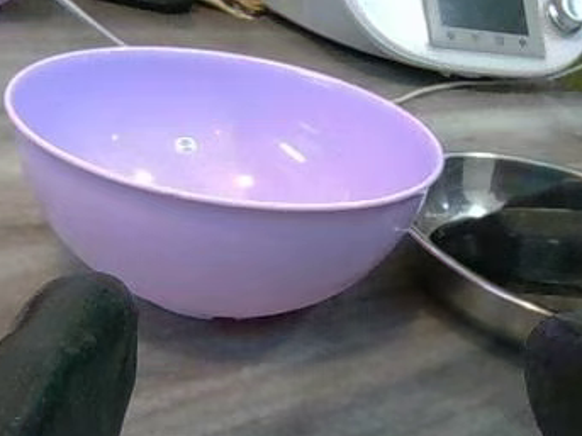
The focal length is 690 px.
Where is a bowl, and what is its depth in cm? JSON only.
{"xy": [221, 172], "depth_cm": 29.0}
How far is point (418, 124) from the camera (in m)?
0.25
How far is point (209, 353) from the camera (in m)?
0.22
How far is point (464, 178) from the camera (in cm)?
32.5
